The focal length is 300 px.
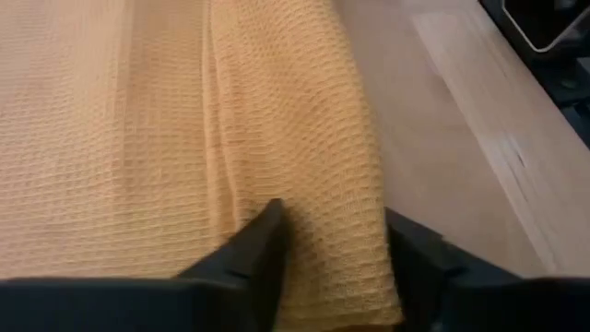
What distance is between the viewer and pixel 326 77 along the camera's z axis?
10.9cm

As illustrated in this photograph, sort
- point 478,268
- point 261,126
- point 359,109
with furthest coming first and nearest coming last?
1. point 261,126
2. point 359,109
3. point 478,268

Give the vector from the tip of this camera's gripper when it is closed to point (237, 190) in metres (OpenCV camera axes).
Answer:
(-0.032, -0.011, 0.001)

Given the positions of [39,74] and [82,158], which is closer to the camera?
[82,158]

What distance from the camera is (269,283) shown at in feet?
0.254

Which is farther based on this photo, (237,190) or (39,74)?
(39,74)

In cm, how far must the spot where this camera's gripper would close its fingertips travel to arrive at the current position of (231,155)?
4.4

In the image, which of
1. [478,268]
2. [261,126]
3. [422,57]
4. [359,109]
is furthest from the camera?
[422,57]

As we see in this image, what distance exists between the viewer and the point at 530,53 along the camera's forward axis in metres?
0.139

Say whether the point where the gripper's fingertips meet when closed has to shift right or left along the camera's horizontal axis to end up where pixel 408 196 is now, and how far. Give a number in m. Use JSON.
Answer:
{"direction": "right", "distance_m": 0.031}

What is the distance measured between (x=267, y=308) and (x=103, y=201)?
0.251ft

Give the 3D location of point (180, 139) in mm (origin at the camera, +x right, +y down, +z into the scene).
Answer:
(-48, -12, 123)

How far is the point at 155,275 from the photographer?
0.100 metres

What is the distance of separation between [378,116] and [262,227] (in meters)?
0.073

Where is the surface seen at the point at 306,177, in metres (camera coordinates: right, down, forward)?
(0.003, 0.003, 0.106)

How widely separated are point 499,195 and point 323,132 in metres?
0.069

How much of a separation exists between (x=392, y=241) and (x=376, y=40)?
0.107 metres

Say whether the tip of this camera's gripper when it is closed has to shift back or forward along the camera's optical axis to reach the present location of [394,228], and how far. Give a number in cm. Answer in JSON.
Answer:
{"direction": "back", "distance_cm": 2.6}

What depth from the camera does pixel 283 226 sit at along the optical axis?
92mm

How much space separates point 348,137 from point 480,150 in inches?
2.29

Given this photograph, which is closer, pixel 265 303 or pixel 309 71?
pixel 265 303

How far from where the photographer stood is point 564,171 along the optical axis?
4.41 inches

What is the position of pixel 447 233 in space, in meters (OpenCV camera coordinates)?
(0.052, 0.022, 0.102)

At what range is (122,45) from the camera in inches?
5.69

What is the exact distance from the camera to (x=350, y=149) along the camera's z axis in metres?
0.098

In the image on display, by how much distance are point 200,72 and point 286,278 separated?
101 millimetres

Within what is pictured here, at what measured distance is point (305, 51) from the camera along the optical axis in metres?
0.117
